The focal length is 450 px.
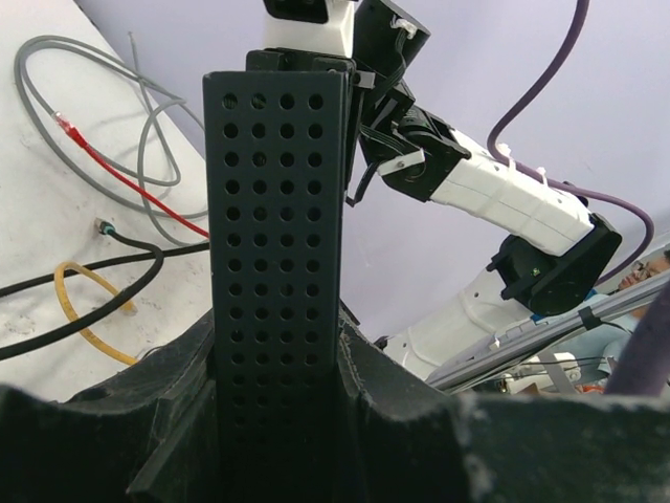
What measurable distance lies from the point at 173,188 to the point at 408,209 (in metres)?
0.430

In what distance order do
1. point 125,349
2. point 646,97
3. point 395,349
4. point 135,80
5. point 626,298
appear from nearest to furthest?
1. point 125,349
2. point 395,349
3. point 135,80
4. point 646,97
5. point 626,298

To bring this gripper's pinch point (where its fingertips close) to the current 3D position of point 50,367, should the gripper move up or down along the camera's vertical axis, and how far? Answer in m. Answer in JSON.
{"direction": "down", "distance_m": 0.082}

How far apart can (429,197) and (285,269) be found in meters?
0.348

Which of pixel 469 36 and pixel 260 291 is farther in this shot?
pixel 469 36

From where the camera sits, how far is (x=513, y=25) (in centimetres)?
73.4

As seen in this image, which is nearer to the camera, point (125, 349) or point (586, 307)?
point (125, 349)

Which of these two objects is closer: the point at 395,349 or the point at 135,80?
the point at 395,349

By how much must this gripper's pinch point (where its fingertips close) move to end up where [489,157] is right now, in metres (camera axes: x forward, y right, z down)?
(0.280, 0.158, -0.104)

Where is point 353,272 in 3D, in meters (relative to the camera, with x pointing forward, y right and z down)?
(0.944, 0.036, 0.044)

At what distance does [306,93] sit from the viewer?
7.8 centimetres

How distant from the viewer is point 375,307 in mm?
975

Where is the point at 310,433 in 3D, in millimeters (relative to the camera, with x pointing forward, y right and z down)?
(96, -5, 39)

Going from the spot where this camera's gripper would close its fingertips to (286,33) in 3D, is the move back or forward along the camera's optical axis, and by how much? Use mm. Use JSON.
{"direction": "forward", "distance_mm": 139}

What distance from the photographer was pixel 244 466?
0.323 feet

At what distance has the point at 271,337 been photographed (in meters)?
0.091

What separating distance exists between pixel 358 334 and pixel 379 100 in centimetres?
29.5

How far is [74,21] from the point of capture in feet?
2.270

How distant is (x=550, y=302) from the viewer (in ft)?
1.706

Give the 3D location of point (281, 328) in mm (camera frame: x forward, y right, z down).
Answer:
(90, -11, 15)

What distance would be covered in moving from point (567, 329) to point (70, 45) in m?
0.996

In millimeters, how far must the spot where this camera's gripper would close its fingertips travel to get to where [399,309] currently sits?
839

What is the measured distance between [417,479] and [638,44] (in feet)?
3.109

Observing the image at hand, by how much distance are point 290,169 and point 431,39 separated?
765 mm

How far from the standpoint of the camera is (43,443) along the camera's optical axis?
0.117 feet

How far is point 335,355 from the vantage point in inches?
3.80

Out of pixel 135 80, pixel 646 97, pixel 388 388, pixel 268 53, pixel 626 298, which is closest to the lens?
pixel 388 388
